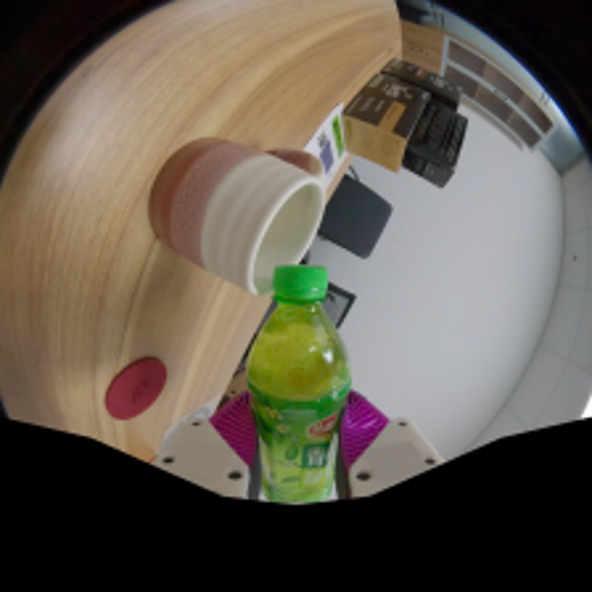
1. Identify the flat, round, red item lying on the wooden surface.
It is a flat red disc that looks like a coaster.
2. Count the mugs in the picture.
One
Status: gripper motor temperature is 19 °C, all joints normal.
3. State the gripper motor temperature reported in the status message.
19 °C
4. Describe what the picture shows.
A gripper with purple fingers holds a green drink bottle near a pink and white cup on a wooden table, with a red disc to the left and boxes in the background.
5. Which is closest to the camera between the small red disc at 136,387 and the pale cup at 244,204?
Looking at the small red disc at 136,387 and the pale cup at 244,204, the camera sits closer to the pale cup.
